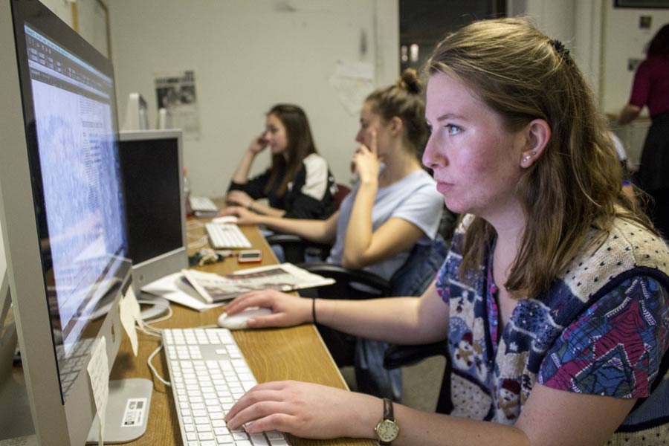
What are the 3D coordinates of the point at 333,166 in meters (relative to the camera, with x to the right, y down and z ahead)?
(-0.01, -0.38, 3.76)

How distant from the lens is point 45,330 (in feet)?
1.61

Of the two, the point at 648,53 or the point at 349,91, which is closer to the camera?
the point at 648,53

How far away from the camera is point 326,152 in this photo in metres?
3.74

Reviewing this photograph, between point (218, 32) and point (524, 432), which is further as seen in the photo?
point (218, 32)

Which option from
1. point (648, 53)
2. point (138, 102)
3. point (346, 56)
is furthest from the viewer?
point (346, 56)

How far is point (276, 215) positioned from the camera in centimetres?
289

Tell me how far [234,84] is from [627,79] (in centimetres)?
266

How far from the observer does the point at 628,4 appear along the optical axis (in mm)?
3729

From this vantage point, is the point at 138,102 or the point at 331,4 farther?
the point at 331,4

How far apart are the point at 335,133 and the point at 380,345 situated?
2372 millimetres

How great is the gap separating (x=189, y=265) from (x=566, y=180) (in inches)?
42.3

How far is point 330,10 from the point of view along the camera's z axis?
11.7 ft

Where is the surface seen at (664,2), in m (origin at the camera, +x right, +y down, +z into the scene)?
(2.26, -1.51, 3.82)

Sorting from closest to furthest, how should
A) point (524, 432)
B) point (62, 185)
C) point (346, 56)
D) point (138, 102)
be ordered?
point (62, 185)
point (524, 432)
point (138, 102)
point (346, 56)

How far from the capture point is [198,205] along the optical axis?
280 cm

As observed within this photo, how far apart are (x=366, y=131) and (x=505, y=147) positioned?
1114mm

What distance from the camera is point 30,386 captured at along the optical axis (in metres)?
0.49

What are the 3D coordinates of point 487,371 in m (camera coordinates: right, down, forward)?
(0.27, 0.26, 0.97)

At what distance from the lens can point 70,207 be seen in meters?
0.61

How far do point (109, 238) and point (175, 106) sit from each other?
2833mm

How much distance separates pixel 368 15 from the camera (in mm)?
3623

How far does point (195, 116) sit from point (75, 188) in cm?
302
